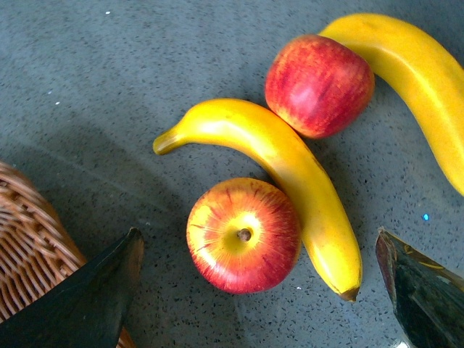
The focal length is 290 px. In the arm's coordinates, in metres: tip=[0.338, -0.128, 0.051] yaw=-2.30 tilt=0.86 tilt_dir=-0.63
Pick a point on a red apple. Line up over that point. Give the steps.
Red apple: pixel (243, 238)
Where the gripper would land: (257, 254)
Offset right in the picture: about -0.008 m
Offset up in the picture: about 0.009 m
Picture right, in the arm's axes = (cos(yaw), sin(yaw)) = (cos(-2.30), sin(-2.30)) = (-0.666, -0.746)
Picture up, in the arm's axes = (-sin(yaw), cos(yaw)) = (0.746, -0.666)
Move = offset right * picture right + offset up * picture up = -0.008 * (-0.666, -0.746) + 0.009 * (0.746, -0.666) = (0.012, 0.000) m
Goal = tip + move = (0.338, -0.128) + (0.012, 0.000) = (0.350, -0.128) m
Length of the move = sqrt(0.012^2 + 0.000^2) = 0.012 m
Lined up already (within 0.02 m)? 0.012 < 0.02, so yes
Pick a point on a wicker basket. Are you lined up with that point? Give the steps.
Wicker basket: pixel (27, 264)
Where the gripper would land: (257, 254)
Offset right in the picture: about -0.176 m
Offset up in the picture: about -0.007 m
Picture right, in the arm's axes = (cos(yaw), sin(yaw)) = (cos(-2.30), sin(-2.30)) = (-0.666, -0.746)
Picture up, in the arm's axes = (-sin(yaw), cos(yaw)) = (0.746, -0.666)
Move = offset right * picture right + offset up * picture up = -0.176 * (-0.666, -0.746) + (-0.007) * (0.746, -0.666) = (0.112, 0.136) m
Goal = tip + move = (0.338, -0.128) + (0.112, 0.136) = (0.450, 0.008) m
Length of the move = sqrt(0.112^2 + 0.136^2) = 0.176 m
Lined up (within 0.02 m)? 0.176 >= 0.02, so no
